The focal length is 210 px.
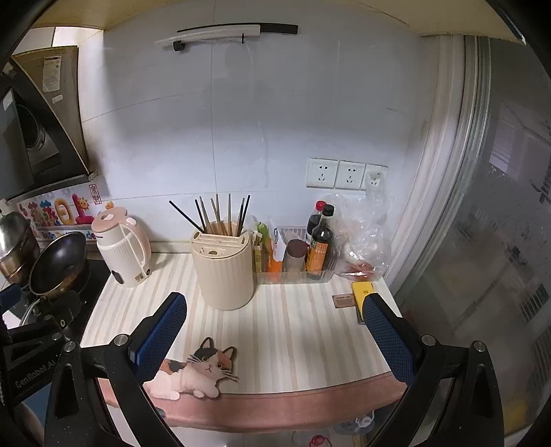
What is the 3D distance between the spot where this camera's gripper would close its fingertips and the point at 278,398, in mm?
404

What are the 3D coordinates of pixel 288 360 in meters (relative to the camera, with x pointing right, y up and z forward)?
(0.034, -0.306, 0.444)

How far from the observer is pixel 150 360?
68 millimetres

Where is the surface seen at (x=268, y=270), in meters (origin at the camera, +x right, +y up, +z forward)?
(-0.019, -0.109, 0.623)

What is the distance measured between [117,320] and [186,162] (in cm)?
51.1

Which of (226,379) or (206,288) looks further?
(206,288)

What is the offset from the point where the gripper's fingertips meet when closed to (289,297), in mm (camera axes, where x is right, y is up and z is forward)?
(43, -153, 472)

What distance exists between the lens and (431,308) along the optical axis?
0.552 m

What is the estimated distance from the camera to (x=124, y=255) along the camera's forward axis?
51.3 centimetres

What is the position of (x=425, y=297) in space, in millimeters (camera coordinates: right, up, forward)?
(531, -227, 585)

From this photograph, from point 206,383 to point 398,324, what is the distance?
18.64 inches

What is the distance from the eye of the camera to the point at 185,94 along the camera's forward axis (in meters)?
0.419

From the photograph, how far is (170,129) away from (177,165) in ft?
0.364

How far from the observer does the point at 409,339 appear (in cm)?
7.1

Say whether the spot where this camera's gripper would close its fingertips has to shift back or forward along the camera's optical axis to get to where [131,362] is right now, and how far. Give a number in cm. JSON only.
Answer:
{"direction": "back", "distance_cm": 7.1}

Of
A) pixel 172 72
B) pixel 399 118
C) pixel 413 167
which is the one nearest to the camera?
pixel 172 72

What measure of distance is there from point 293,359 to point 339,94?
26.66 inches

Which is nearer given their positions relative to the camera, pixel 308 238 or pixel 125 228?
pixel 125 228

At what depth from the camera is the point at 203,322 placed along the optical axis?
20.14 inches

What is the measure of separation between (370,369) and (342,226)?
0.420 meters

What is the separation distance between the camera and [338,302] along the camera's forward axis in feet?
1.931

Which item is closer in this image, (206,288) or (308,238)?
(206,288)

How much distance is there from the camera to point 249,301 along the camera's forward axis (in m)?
0.576

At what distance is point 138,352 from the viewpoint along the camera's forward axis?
0.063m

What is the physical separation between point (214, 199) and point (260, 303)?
337mm

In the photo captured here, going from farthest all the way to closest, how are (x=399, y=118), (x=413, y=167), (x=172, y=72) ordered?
1. (x=413, y=167)
2. (x=399, y=118)
3. (x=172, y=72)

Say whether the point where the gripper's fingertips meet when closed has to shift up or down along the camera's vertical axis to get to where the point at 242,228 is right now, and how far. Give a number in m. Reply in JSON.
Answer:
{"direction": "up", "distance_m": 0.049}
